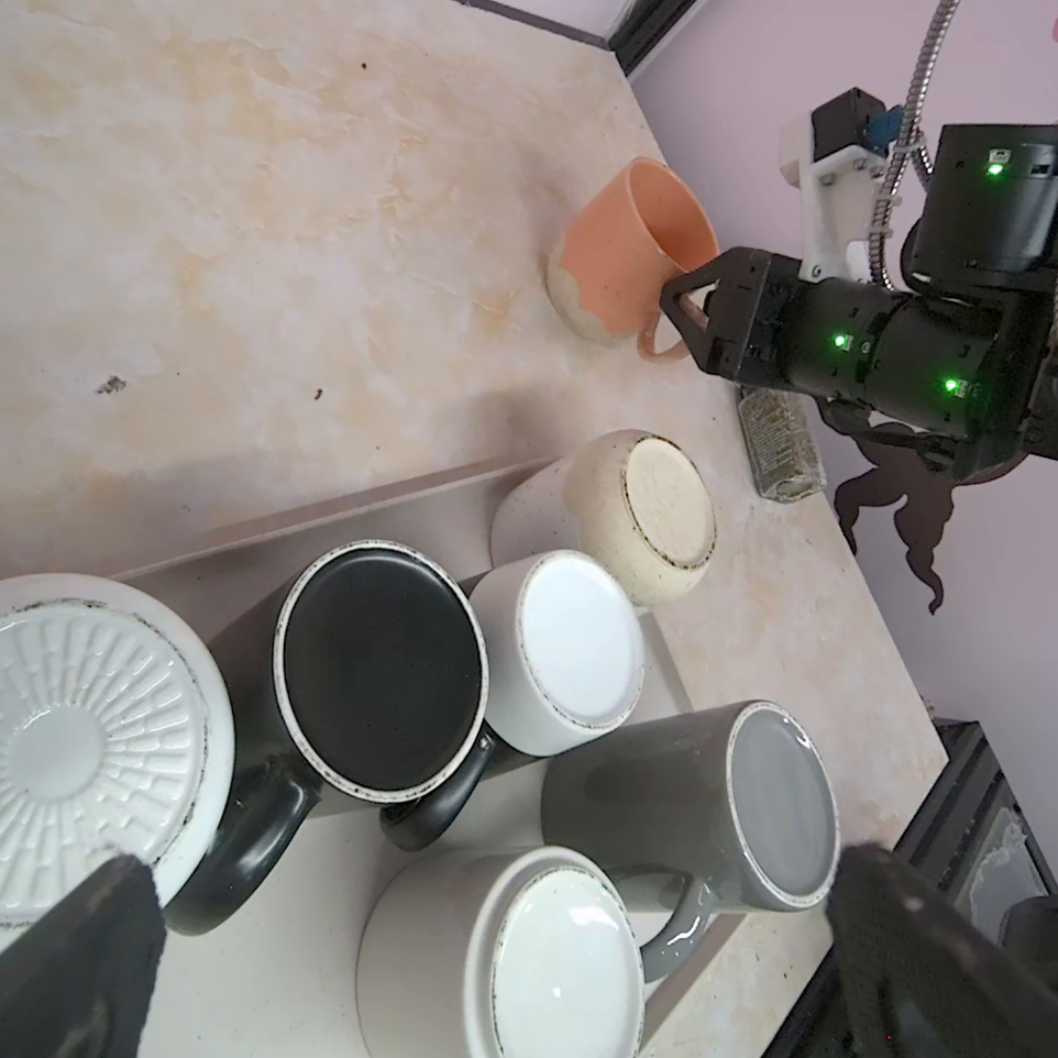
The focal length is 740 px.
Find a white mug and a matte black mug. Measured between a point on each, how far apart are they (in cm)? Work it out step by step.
White mug: pixel (498, 962), depth ~ 24.3 cm
Matte black mug: pixel (352, 664), depth ~ 23.5 cm
Gap in the image plane ~ 10.5 cm
Depth gap = 24.3 - 23.5 = 0.8 cm
Total distance = sqrt(gap in the image plane**2 + depth gap**2) = sqrt(10.5**2 + 0.8**2) = 10.5 cm
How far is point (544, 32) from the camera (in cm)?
68.0
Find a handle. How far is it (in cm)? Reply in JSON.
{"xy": [272, 802], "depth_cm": 21.7}
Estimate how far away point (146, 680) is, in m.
0.204
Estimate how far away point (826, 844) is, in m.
0.315
